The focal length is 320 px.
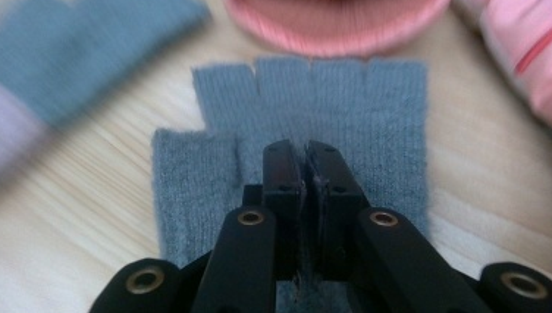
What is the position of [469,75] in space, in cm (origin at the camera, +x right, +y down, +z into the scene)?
(9.7, -4.1, 16.2)

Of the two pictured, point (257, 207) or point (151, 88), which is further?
point (151, 88)

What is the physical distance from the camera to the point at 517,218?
128 millimetres

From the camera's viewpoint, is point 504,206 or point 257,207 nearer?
point 257,207

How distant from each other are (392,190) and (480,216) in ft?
0.17

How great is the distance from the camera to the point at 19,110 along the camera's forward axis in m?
0.14

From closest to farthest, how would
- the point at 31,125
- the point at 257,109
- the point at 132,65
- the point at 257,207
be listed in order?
the point at 257,207 → the point at 257,109 → the point at 31,125 → the point at 132,65

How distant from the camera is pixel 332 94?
0.11 meters

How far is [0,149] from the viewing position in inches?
5.15

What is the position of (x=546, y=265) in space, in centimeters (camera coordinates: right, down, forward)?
(9.9, 4.0, 12.0)

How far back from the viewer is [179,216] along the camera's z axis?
9.9cm

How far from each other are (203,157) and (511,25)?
0.472 feet

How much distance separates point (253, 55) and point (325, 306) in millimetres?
133

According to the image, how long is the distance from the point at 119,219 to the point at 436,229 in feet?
0.41

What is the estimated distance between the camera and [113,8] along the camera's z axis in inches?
6.94

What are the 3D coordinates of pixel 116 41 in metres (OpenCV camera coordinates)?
(-0.083, -0.060, 0.163)

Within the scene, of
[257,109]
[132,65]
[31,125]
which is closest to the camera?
[257,109]

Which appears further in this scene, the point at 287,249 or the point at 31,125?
the point at 31,125

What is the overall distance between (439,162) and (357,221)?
0.09 meters

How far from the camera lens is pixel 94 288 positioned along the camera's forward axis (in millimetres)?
117

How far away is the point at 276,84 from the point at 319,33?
0.05 meters

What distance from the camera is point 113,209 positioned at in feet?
0.43

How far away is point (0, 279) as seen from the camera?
0.389 ft
